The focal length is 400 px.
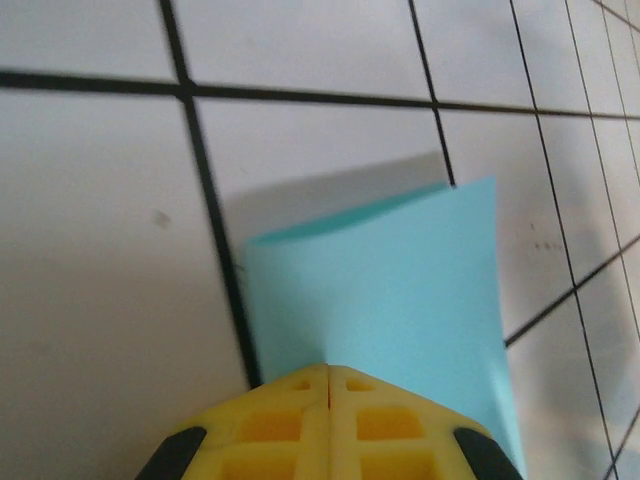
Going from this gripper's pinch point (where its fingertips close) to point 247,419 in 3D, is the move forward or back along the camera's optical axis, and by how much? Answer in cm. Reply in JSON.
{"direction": "back", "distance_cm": 2.3}

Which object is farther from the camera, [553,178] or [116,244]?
[553,178]

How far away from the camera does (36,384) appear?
2.55 inches

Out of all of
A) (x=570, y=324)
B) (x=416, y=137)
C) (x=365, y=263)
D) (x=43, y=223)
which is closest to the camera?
(x=43, y=223)

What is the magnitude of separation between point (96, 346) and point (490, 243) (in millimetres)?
144

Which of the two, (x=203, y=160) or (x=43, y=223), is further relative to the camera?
(x=203, y=160)

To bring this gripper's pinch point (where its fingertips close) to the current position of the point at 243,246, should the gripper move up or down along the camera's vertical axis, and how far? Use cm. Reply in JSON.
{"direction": "up", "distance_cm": 3.3}

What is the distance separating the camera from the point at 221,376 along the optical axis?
0.278 feet

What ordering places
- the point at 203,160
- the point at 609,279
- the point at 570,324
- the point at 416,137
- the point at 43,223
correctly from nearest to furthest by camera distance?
1. the point at 43,223
2. the point at 203,160
3. the point at 416,137
4. the point at 570,324
5. the point at 609,279

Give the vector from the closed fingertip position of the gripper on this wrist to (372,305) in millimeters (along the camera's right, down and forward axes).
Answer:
(14, -17, 17)

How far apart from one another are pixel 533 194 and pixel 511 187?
2.3 centimetres

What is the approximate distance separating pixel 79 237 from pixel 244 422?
4.5cm

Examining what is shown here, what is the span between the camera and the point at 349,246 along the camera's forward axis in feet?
0.352

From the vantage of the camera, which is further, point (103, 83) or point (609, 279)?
point (609, 279)

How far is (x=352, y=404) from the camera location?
7.2 centimetres

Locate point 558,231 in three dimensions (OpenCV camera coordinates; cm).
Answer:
(13.0, -0.6, 21.2)

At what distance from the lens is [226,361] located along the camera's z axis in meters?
0.086

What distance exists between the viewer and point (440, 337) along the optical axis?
133 millimetres

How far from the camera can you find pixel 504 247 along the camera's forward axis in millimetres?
172

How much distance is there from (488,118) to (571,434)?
0.157m

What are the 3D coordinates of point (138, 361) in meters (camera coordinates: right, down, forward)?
(-0.034, 0.023, 0.075)

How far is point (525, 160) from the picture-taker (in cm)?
19.7

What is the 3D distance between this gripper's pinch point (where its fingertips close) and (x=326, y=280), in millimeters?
25

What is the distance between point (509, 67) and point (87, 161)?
204mm

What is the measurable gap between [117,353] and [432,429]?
0.188 feet

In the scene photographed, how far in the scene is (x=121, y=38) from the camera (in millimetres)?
81

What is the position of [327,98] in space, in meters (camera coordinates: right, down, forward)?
(0.003, -0.042, 0.116)
